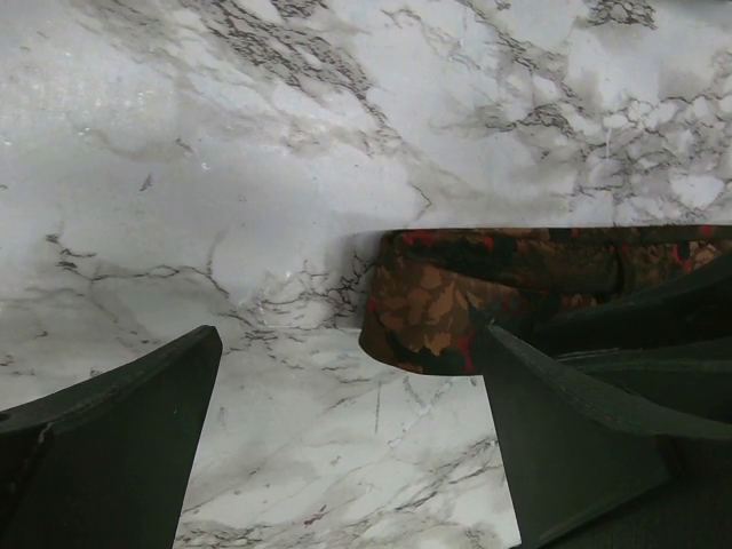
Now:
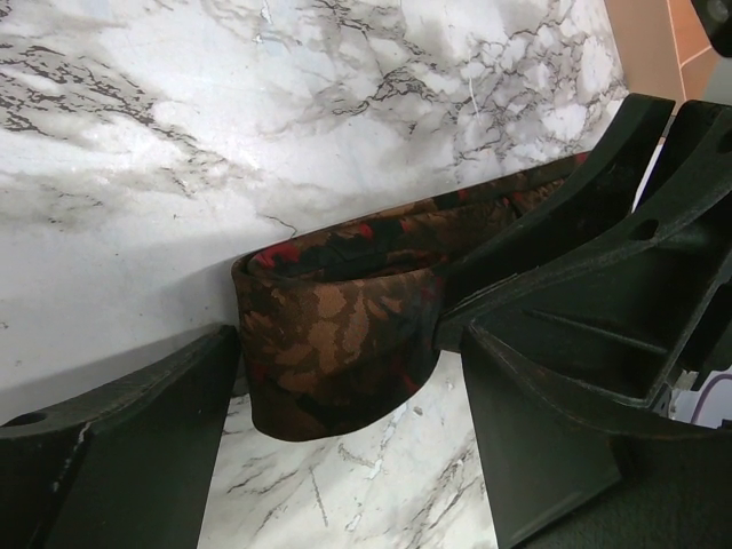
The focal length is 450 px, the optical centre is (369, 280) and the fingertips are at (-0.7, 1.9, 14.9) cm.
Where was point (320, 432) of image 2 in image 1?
[392, 361]
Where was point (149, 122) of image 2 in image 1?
[362, 99]
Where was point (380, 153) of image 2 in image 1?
[511, 166]
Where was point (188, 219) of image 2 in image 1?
[363, 170]
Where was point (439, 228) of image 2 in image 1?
[547, 255]
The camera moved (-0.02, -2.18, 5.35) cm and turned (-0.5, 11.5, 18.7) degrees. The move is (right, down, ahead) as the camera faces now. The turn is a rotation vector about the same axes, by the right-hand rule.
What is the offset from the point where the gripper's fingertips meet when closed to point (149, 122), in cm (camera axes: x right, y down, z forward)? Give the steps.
In image 1: (362, 99)
Lens distortion: small
Without the rotation = (362, 99) rotated by (0.5, -11.5, -18.7) degrees = (210, 115)
Parallax in x = 210 - 149 = 61 px
Pixels from centre = 210 - 369 = -159 px
Depth = (focal length · move right - pixels from centre · move ahead) / parallax = (450 · (-0.02) - (-159) · 5.35) / 61 = (-9 - (-850.65)) / 61 = 841.65 / 61 = 13.8 cm
Right of the camera = (x - centre x) · depth / focal length = (149 - 369) · 13.8 / 450 = -6.7 cm
Down from the camera = (y - centre y) · depth / focal length = (122 - 280) · 13.8 / 450 = -4.8 cm
Offset = (right, down, depth) - fingertips = (-6.7, -4.8, 13.8) - (-0.7, 1.9, 14.9) = (-6.0, -6.7, -1.1) cm
Would the fingertips close on that exact spot? no
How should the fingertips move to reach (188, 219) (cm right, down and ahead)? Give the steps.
In image 1: (363, 170)
Lens distortion: small
Without the rotation = (363, 170) rotated by (0.5, -11.5, -18.7) degrees = (235, 185)
Parallax in x = 235 - 188 = 47 px
Pixels from centre = 235 - 369 = -134 px
Depth = (focal length · move right - pixels from centre · move ahead) / parallax = (450 · (-0.02) - (-134) · 5.35) / 47 = (-9 - (-716.9)) / 47 = 707.9 / 47 = 15.1 cm
Right of the camera = (x - centre x) · depth / focal length = (188 - 369) · 15.1 / 450 = -6.1 cm
Down from the camera = (y - centre y) · depth / focal length = (219 - 280) · 15.1 / 450 = -2.0 cm
Offset = (right, down, depth) - fingertips = (-6.1, -2.0, 15.1) - (-0.7, 1.9, 14.9) = (-5.4, -3.9, 0.2) cm
Would the fingertips close on that exact spot? no
